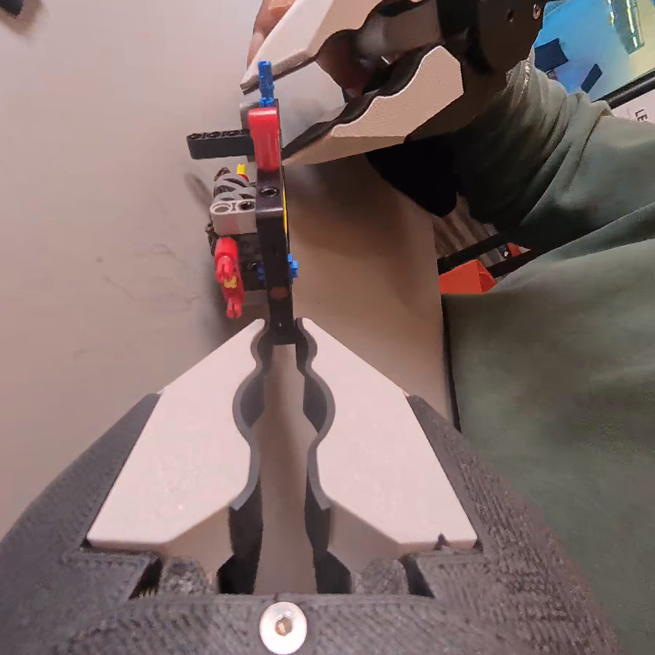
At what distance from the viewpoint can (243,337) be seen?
116 mm

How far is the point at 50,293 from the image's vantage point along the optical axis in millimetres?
111

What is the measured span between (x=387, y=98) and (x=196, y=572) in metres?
0.19

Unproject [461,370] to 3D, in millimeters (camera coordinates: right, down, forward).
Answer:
(97, 35, 306)

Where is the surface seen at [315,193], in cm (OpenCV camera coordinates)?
(-1.0, -8.2, 25.5)

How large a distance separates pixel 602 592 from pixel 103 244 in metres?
0.28

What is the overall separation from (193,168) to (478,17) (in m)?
0.14

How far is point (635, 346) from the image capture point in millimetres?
259

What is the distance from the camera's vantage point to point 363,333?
0.808 ft

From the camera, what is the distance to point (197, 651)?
0.142ft

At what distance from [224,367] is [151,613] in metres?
0.06

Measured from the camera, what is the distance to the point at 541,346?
0.29 meters

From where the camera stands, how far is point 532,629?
54 millimetres

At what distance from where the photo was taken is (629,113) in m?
0.70

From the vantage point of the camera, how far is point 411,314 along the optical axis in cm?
31.1

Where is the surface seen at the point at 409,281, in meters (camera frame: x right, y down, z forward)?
(0.062, -0.034, 0.329)
